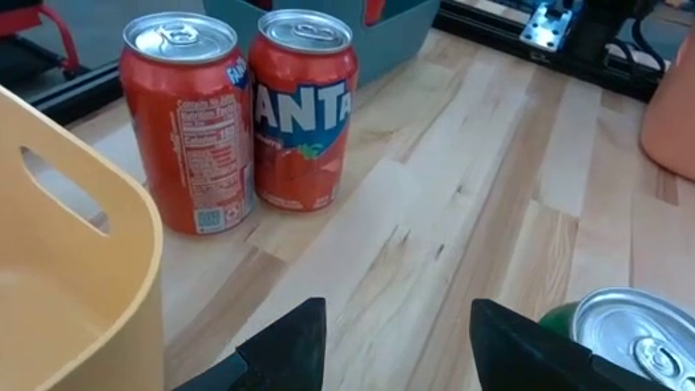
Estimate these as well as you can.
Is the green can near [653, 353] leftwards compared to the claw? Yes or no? no
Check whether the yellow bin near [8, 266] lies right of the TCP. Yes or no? no
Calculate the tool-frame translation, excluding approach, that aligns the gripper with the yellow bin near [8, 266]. left 211 millimetres, down 40 millimetres
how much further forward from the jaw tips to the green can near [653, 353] approx. 14 millimetres
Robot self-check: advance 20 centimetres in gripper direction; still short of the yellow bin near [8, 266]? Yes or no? no
